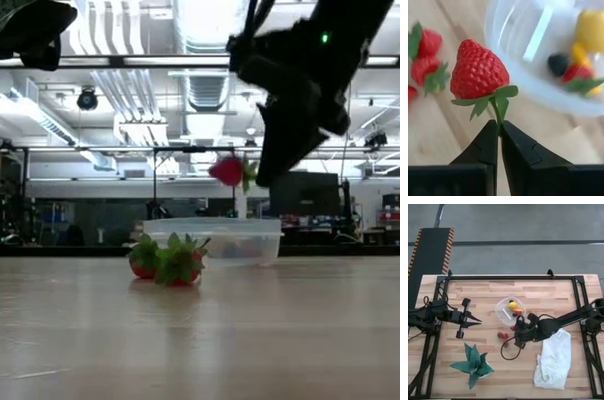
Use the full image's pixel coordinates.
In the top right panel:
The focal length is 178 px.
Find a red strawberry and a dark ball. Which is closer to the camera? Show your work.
Red strawberry: pixel (478, 73), depth ≈ 10.8 cm
Dark ball: pixel (558, 62), depth ≈ 19.3 cm
Depths: 10.8 < 19.3
Closer: red strawberry
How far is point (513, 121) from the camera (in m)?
0.196
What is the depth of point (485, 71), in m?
0.109
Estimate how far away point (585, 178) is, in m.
0.036
